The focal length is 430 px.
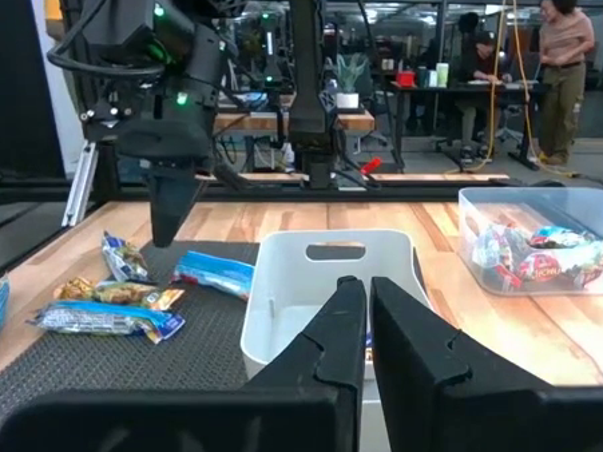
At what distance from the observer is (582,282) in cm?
44.3

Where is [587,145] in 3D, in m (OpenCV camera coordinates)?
(2.835, -0.803, 4.100)

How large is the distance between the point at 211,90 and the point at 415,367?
0.379 meters

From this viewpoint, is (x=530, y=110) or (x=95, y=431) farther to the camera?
(x=530, y=110)

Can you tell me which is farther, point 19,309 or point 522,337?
point 19,309

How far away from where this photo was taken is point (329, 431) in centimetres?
3.4

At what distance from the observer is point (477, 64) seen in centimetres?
343.3

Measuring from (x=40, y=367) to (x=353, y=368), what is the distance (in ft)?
1.267

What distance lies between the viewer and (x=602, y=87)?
11.729ft

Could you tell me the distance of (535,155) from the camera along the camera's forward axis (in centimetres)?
376.7

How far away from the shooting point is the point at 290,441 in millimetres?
35

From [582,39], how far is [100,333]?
3.933 m

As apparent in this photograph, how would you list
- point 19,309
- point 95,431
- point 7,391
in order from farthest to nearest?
point 19,309 → point 7,391 → point 95,431

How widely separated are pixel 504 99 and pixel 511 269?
373.2 centimetres

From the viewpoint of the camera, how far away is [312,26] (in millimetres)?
633

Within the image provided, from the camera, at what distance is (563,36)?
322.5cm

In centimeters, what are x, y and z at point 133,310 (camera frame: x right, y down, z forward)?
(-14.9, 7.6, 40.0)

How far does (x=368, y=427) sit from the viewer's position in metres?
0.259

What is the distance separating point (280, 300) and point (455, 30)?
3.666 meters

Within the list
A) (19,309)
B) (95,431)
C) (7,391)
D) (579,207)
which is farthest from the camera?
(579,207)

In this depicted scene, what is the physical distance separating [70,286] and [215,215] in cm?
27.7

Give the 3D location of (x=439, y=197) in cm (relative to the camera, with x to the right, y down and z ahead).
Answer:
(24.4, -5.1, 75.8)

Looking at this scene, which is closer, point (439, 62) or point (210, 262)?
point (210, 262)
